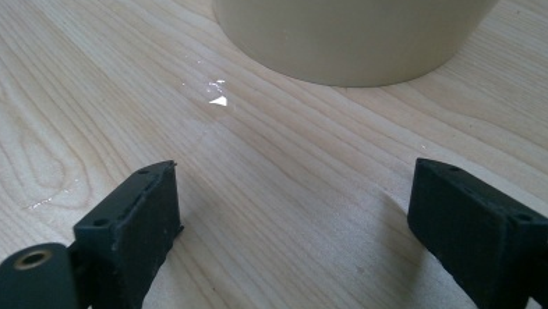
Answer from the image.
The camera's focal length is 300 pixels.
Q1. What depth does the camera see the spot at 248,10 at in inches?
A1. 4.6

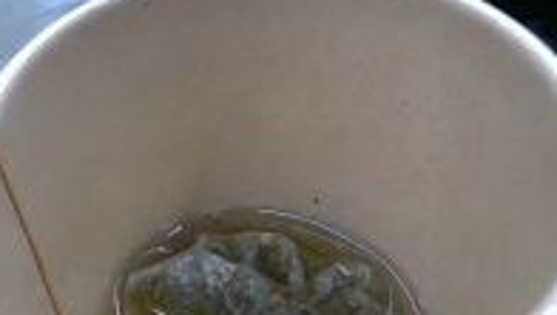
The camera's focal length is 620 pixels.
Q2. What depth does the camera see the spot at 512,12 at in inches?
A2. 81.9

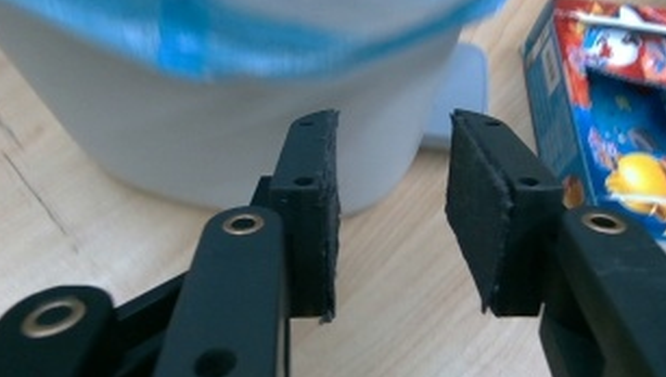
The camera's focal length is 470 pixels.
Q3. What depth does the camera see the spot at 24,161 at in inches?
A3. 9.6

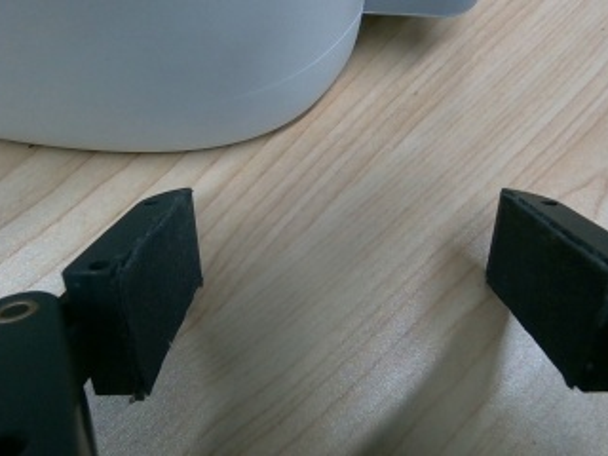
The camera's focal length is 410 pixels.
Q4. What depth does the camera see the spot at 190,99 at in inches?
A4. 3.8

